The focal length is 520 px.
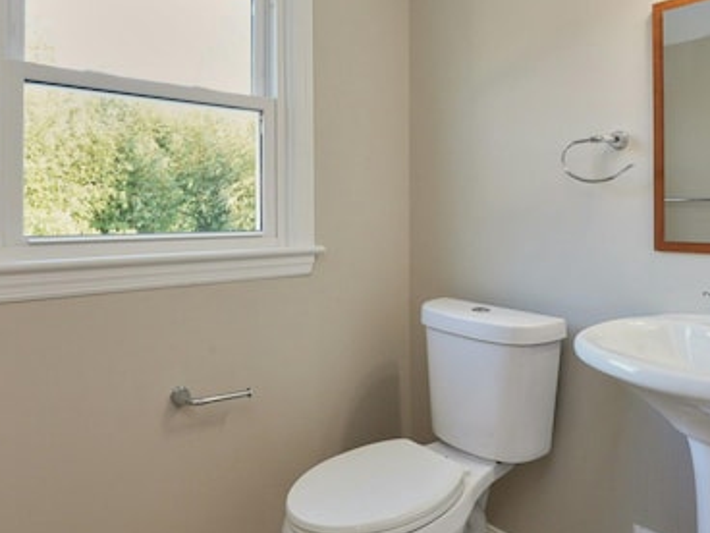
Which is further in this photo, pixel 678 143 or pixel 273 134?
pixel 273 134

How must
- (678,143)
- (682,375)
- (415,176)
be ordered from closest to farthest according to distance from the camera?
(682,375) < (678,143) < (415,176)

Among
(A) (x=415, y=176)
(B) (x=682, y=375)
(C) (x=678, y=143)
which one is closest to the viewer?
(B) (x=682, y=375)

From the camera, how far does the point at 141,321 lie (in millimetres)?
1405

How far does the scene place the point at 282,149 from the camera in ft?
5.36

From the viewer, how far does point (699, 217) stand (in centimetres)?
125

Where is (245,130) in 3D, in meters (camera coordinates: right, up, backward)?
(-0.34, 0.43, -1.60)

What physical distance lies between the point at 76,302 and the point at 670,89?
157cm

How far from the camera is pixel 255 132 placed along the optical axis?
1.62 m

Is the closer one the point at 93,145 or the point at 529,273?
the point at 93,145

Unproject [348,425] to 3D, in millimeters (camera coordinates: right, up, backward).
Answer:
(-19, -532, -1860)

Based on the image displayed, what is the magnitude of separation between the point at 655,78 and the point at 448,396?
3.42ft

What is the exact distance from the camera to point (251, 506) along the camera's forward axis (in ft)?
5.44

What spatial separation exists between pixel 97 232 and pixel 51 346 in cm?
29

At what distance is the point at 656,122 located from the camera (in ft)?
4.21

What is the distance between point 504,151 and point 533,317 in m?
0.53

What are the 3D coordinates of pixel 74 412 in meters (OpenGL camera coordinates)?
(-0.67, -0.34, -1.33)

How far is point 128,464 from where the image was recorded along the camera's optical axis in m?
1.42

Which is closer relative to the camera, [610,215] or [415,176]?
[610,215]

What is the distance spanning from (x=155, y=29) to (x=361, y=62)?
2.26 feet

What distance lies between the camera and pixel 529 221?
5.24 feet

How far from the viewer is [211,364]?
1.54 meters

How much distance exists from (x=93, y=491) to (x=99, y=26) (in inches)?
46.5
